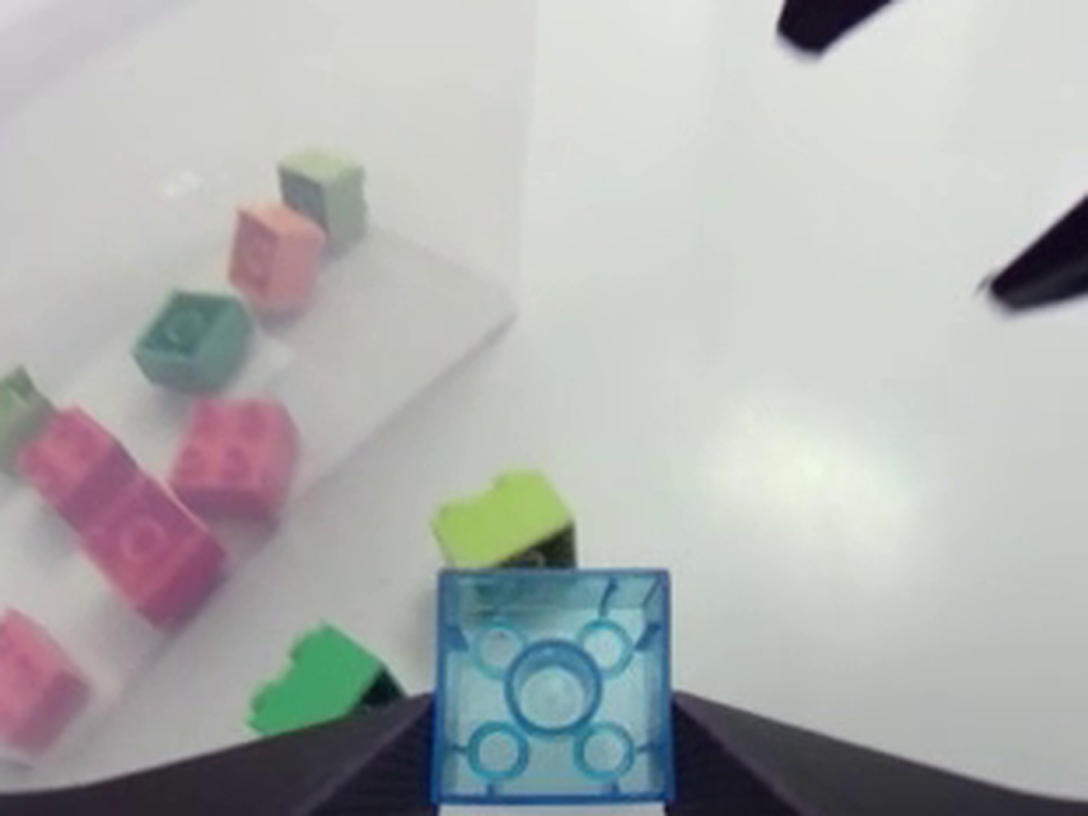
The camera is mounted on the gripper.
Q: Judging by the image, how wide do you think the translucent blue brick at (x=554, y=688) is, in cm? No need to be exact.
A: My estimate is 3cm.
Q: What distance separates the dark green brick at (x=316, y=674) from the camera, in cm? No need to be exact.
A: Approximately 18cm.
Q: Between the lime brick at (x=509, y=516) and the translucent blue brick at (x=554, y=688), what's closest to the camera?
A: The translucent blue brick.
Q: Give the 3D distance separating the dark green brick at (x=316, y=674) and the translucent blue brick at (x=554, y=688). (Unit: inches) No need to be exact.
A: That's roughly 4in.
